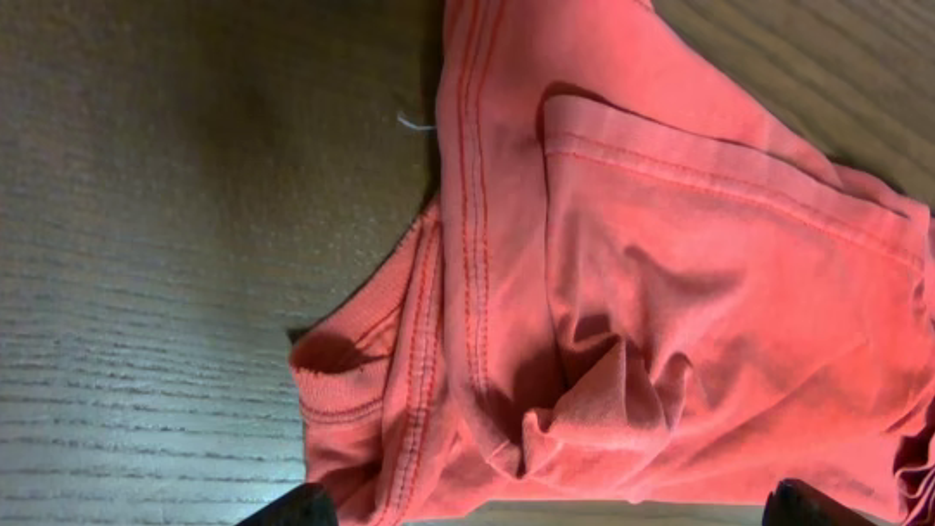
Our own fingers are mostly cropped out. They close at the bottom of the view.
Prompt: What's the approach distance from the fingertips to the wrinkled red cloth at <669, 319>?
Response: Around 4.2 inches.

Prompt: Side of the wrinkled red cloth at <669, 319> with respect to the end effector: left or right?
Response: Right.

